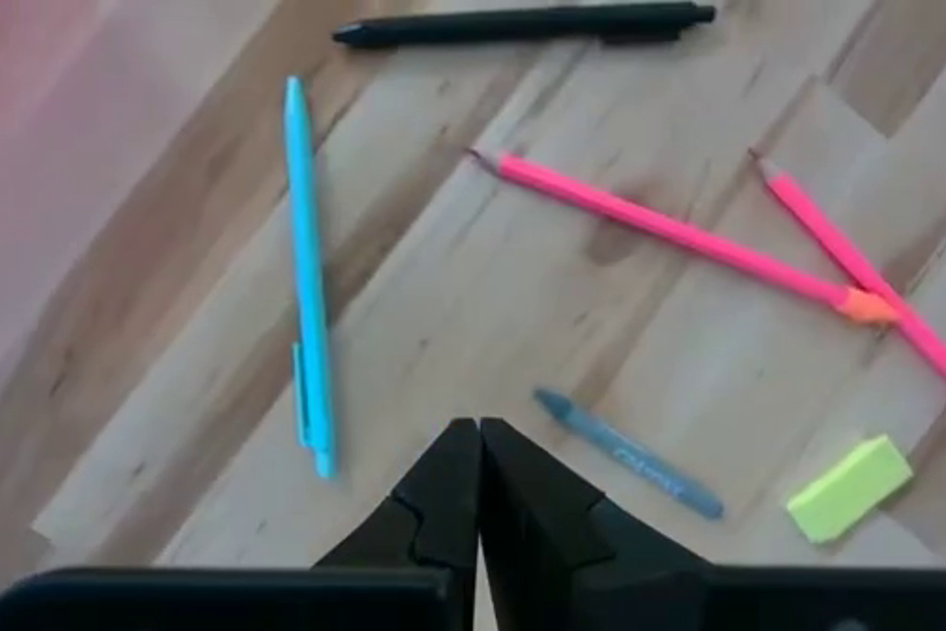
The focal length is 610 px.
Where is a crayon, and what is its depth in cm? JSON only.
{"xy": [633, 457], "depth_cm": 23.6}
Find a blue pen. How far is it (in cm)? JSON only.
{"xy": [306, 273], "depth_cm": 22.4}
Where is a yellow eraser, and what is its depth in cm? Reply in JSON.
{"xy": [851, 487], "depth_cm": 24.5}
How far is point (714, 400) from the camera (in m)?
0.242
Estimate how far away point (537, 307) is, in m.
0.235
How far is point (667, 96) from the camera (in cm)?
23.6
